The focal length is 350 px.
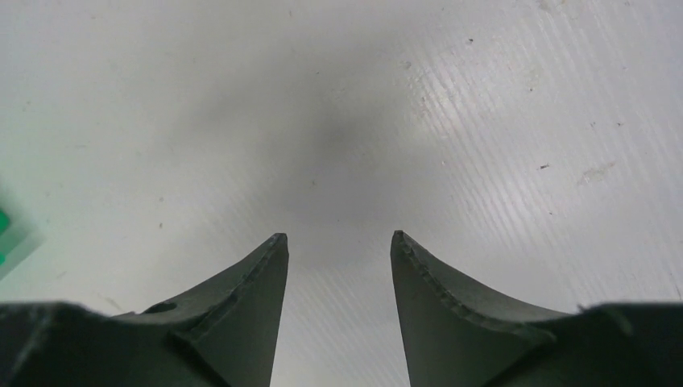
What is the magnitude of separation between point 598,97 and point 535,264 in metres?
0.087

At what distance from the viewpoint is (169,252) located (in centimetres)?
21.2

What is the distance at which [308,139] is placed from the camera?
0.600ft

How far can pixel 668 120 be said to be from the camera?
0.514 ft

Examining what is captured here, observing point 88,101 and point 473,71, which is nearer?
point 473,71

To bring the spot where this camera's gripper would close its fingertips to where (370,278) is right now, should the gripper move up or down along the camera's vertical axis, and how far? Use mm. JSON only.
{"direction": "down", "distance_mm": 32}

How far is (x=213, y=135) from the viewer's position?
19.0 centimetres

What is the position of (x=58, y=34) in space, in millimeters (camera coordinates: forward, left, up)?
(189, 153, 86)

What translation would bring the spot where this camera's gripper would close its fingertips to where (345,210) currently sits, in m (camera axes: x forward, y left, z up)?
(0.040, -0.005, 0.008)

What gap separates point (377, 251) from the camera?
0.192 meters

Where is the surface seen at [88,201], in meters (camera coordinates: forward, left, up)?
(0.211, 0.153, -0.006)

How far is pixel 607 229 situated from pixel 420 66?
0.126m

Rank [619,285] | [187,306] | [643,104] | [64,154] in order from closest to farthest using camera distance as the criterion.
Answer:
1. [187,306]
2. [643,104]
3. [619,285]
4. [64,154]

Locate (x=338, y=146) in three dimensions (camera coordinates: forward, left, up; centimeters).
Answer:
(18.1, 0.0, 2.4)

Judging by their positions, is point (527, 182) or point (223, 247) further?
point (223, 247)

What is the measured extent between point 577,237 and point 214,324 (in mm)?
184

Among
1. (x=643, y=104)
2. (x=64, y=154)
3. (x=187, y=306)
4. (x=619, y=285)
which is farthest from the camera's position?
(x=64, y=154)

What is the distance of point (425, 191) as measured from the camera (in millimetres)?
180

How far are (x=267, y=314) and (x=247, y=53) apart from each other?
13.3 centimetres

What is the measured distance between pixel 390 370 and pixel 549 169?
147 mm

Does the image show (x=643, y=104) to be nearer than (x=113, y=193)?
Yes

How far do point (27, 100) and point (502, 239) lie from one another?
0.919 ft

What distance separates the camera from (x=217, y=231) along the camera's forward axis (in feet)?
0.668

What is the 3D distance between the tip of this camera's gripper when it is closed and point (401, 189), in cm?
5.1

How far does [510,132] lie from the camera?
16.8 centimetres

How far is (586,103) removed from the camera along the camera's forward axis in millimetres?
160

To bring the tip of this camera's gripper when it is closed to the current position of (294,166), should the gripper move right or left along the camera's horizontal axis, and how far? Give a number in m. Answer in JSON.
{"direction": "left", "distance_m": 0.022}
